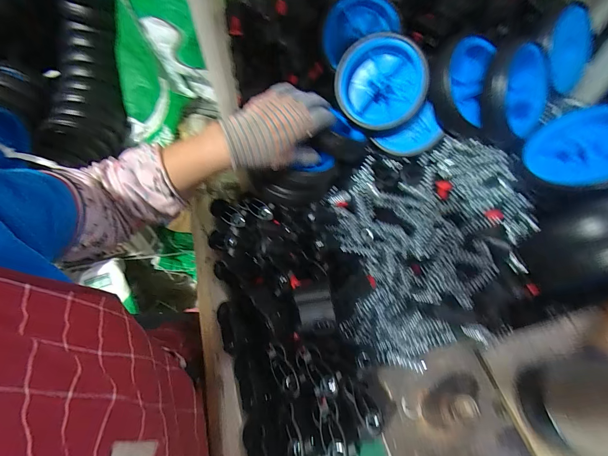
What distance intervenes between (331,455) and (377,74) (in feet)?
1.60

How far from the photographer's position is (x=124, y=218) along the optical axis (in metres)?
0.36

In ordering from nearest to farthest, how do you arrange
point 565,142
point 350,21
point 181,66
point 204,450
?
point 204,450 → point 565,142 → point 350,21 → point 181,66

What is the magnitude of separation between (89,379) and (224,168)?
231 mm

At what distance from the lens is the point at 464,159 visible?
0.44 m

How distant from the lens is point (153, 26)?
57.0cm

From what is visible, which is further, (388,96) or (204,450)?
(388,96)

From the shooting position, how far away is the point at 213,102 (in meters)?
0.66

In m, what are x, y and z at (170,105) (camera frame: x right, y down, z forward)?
(-0.286, -0.261, 0.620)

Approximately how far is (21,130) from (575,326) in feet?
2.28

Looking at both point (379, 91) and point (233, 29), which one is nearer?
point (379, 91)

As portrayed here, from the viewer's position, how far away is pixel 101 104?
0.63 metres

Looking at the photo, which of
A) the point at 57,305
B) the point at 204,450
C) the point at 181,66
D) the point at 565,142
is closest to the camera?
the point at 57,305

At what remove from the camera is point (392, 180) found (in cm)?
43.7

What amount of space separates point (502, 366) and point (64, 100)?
2.644 ft

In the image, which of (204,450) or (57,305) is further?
(204,450)

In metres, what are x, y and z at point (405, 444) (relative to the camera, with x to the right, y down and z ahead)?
(0.113, 0.240, 0.322)

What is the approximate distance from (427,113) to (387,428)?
42.2 centimetres

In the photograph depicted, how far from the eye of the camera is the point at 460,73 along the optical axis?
15.53 inches

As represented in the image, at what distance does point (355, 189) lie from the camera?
440mm

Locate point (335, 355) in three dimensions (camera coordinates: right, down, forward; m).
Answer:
(0.035, 0.143, 0.326)

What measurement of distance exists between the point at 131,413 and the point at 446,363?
0.35 m

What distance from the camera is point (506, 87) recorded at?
1.239 ft
